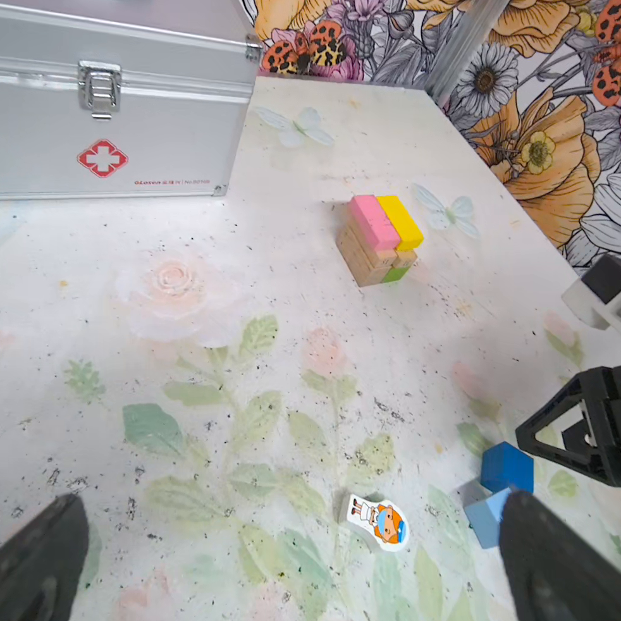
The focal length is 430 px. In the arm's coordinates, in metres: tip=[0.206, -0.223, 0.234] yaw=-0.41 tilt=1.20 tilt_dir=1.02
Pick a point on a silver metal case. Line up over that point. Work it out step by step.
Silver metal case: pixel (72, 75)
Going straight down, the gripper lands at: (171, 616)
Error right in the image ≈ -0.137 m
Error up in the image ≈ 0.289 m
Image right, in the arm's axes = (cos(yaw), sin(yaw)) = (cos(-0.41), sin(-0.41)) = (0.917, -0.399)
Image up, in the arm's axes = (-sin(yaw), cos(yaw)) = (0.399, 0.917)
Move = error right * image right + error up * image up = -0.137 * (0.917, -0.399) + 0.289 * (0.399, 0.917) = (-0.010, 0.320) m
Target = tip + move = (0.206, -0.223) + (-0.010, 0.320) = (0.196, 0.097) m
Distance to move = sqrt((-0.010)^2 + 0.320^2) = 0.320 m
Lined up to begin with (within 0.02 m)? 0.320 >= 0.02, so no
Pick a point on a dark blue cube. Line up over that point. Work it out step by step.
Dark blue cube: pixel (506, 467)
Going straight down, the gripper lands at: (171, 616)
Error right in the image ≈ 0.255 m
Error up in the image ≈ 0.094 m
Image right, in the arm's axes = (cos(yaw), sin(yaw)) = (cos(-0.41), sin(-0.41)) = (0.917, -0.399)
Image up, in the arm's axes = (-sin(yaw), cos(yaw)) = (0.399, 0.917)
Move = error right * image right + error up * image up = 0.255 * (0.917, -0.399) + 0.094 * (0.399, 0.917) = (0.271, -0.016) m
Target = tip + move = (0.206, -0.223) + (0.271, -0.016) = (0.477, -0.239) m
Distance to move = sqrt(0.271^2 + (-0.016)^2) = 0.271 m
Lined up to begin with (within 0.02 m)? 0.271 >= 0.02, so no
